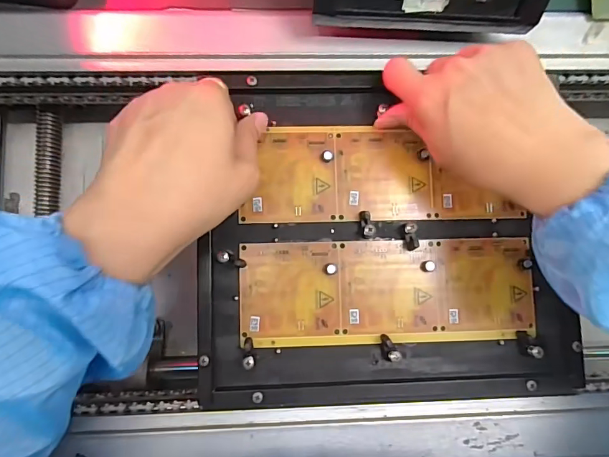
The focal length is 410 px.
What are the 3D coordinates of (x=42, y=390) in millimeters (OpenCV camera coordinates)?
(-114, 70, 179)

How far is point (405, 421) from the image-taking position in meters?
0.288

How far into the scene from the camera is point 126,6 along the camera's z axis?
307 millimetres

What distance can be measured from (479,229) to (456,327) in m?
0.074

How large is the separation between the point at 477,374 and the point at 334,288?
0.121 metres

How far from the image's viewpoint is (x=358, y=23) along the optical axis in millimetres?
285

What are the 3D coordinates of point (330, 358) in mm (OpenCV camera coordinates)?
(18, 92, 294)

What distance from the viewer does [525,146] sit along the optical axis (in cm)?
22.9

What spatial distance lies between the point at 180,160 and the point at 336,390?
7.43 inches

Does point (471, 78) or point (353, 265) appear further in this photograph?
point (353, 265)

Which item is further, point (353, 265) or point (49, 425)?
point (353, 265)

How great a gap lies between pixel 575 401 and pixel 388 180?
204 millimetres

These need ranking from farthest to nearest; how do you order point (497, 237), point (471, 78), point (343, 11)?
1. point (497, 237)
2. point (343, 11)
3. point (471, 78)

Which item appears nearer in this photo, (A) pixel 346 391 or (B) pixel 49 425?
(B) pixel 49 425

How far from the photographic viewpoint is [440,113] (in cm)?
24.8

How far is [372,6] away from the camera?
27.3 cm

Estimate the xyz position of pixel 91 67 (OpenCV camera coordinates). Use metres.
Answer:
(-0.157, -0.119, 0.305)

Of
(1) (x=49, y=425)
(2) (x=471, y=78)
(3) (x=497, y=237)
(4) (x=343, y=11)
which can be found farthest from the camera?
(3) (x=497, y=237)

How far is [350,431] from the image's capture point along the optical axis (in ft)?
0.935

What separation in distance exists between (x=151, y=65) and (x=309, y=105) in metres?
0.120

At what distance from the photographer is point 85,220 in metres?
0.195

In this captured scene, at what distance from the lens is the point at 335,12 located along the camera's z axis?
0.272m

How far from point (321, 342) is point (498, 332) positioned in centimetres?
12.9
